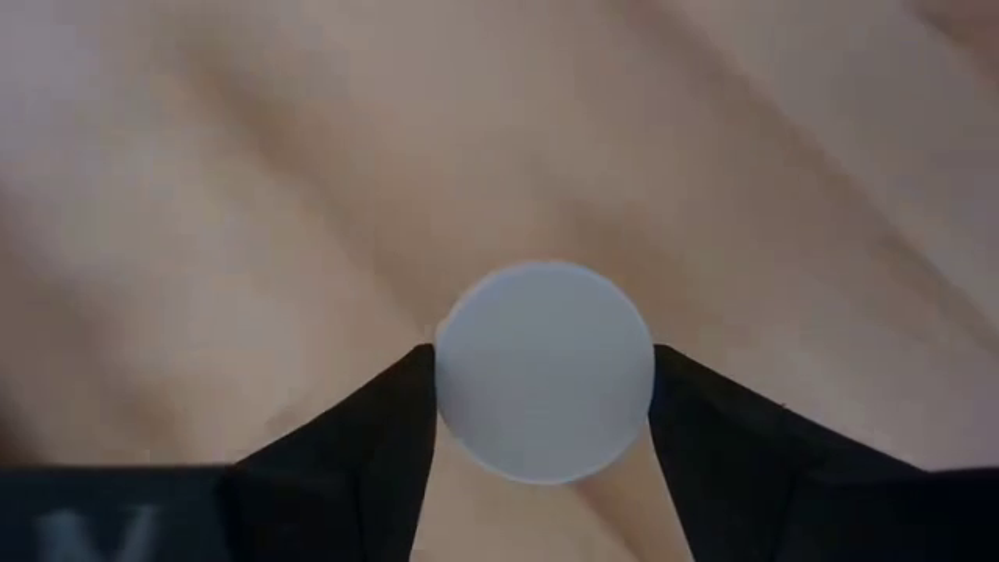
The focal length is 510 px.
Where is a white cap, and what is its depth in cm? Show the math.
Pixel: (547, 353)
Endpoints: (544, 263), (544, 483)
Apparent size = 483 - 263 = 220 px
Real size ≈ 4.5 cm
Depth = focal length * real size / apparent size = 510 * 4.5 / 220 = 10.4 cm
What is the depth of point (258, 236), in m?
0.202
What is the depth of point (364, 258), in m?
0.194
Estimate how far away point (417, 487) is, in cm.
8.7
